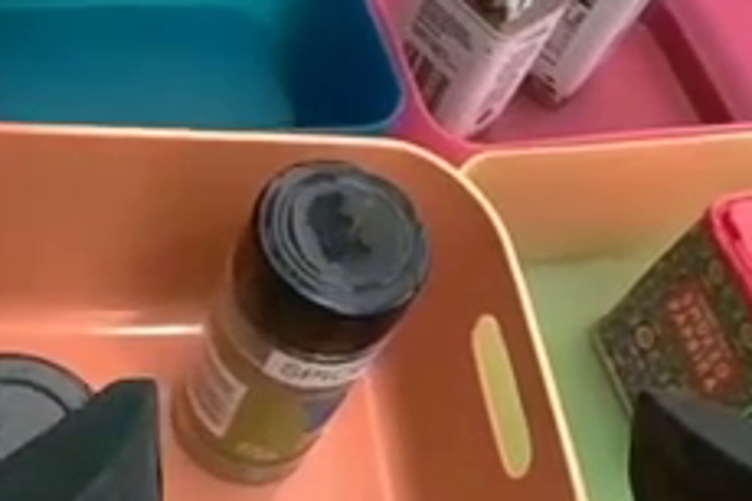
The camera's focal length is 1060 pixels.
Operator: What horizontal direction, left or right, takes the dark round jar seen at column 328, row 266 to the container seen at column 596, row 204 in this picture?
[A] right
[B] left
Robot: [A]
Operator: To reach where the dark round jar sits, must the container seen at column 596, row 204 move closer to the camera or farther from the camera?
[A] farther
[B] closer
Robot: [B]
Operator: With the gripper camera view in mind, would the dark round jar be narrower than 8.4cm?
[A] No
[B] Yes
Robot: [B]
